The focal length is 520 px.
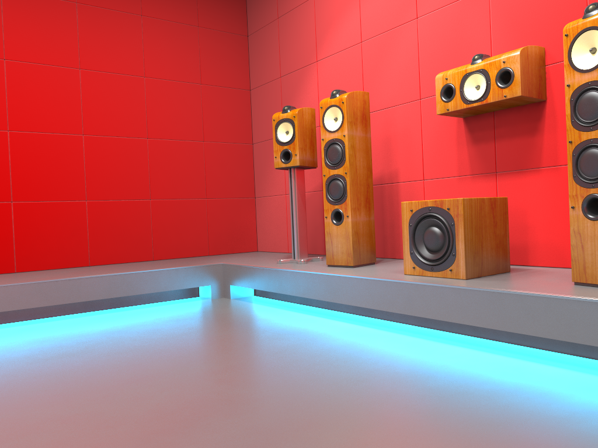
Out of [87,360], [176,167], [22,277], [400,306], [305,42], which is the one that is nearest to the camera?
[87,360]

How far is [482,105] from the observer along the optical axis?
261cm

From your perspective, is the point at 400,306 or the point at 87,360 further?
the point at 400,306

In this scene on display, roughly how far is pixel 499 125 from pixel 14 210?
323cm

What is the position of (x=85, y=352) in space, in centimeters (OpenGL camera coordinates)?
(-95, -57, -230)

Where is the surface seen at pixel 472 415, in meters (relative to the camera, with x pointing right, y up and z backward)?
(0.47, -0.52, -1.41)

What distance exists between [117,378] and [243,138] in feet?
10.4

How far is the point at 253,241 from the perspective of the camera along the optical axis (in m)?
4.80

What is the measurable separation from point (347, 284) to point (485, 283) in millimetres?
723

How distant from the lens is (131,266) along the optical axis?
3789 mm

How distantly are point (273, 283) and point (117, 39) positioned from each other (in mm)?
2404

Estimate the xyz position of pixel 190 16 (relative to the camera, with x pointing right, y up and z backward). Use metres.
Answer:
(-0.94, 1.79, -4.46)

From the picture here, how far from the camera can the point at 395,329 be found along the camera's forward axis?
8.10ft

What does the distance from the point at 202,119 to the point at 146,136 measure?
1.75 ft

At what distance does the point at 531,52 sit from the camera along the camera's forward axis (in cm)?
248

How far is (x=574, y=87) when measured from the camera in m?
1.95

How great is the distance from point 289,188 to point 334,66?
105 cm

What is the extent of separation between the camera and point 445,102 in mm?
2775

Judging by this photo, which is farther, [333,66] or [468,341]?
[333,66]

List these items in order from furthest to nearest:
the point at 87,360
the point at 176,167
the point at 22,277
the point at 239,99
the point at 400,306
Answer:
the point at 239,99
the point at 176,167
the point at 22,277
the point at 400,306
the point at 87,360

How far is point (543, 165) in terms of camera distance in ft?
8.50

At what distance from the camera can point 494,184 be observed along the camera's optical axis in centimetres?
281

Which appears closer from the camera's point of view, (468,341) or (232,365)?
(232,365)
